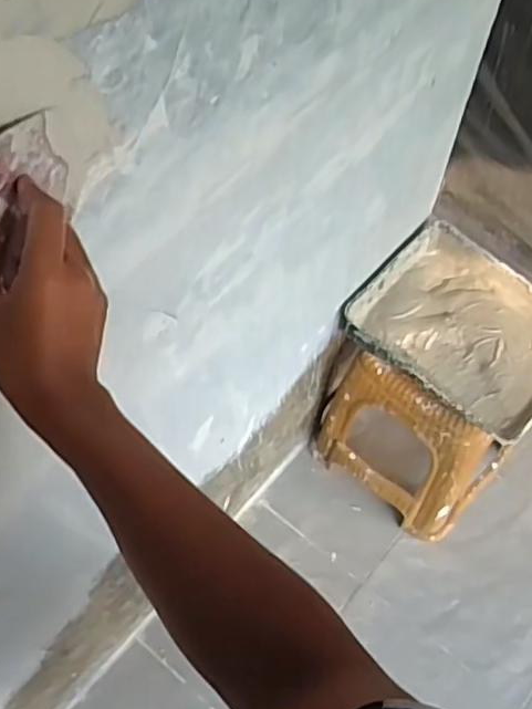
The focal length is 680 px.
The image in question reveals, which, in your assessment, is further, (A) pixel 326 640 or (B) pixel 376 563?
(B) pixel 376 563

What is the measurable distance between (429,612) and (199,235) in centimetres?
105.8

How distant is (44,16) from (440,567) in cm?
130.8

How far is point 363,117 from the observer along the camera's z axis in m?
0.797

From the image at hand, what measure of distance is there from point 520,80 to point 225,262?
2.475ft

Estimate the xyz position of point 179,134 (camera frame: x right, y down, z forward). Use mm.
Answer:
(-68, -170, 553)

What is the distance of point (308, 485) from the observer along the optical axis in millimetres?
1532

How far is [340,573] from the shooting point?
1.454 meters

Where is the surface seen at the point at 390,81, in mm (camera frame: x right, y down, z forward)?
(139, -301, 799)

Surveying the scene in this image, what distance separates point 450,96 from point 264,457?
0.739 meters

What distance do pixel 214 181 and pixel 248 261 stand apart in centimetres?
16.5

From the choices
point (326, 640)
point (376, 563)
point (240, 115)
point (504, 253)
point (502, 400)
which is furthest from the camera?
point (504, 253)

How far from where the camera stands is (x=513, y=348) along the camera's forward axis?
1.180 m

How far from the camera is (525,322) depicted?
1.198 metres

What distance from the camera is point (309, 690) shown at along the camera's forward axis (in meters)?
0.347

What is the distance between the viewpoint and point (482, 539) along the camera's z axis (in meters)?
1.456

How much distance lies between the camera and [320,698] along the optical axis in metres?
0.345

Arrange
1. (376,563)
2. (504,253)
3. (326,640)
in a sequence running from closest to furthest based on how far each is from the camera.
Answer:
(326,640) < (376,563) < (504,253)

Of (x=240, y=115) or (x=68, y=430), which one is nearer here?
(x=68, y=430)

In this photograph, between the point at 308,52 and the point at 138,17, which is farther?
the point at 308,52

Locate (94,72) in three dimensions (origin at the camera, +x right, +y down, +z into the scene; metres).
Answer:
(-0.109, -0.176, 0.449)

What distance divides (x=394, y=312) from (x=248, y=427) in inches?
13.51

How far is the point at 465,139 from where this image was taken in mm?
1496
